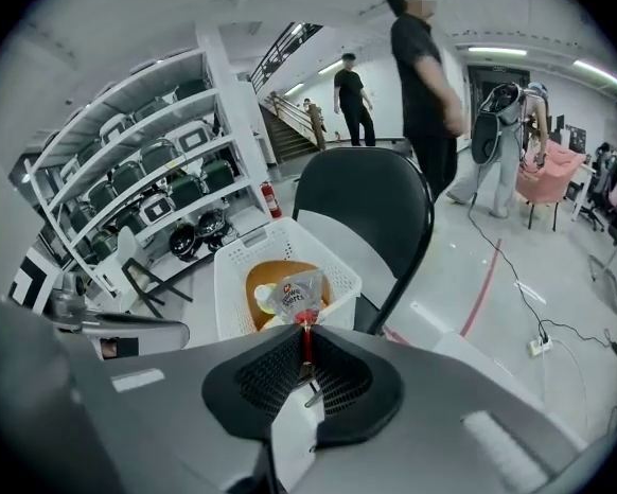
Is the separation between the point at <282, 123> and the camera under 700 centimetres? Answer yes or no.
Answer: Yes
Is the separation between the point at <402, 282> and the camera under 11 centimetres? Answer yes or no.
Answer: No
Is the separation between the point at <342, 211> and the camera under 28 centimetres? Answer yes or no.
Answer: No
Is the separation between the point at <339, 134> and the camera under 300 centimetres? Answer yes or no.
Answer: No
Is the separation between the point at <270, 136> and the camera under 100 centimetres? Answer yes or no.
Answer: No
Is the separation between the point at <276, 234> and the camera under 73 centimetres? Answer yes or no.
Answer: Yes
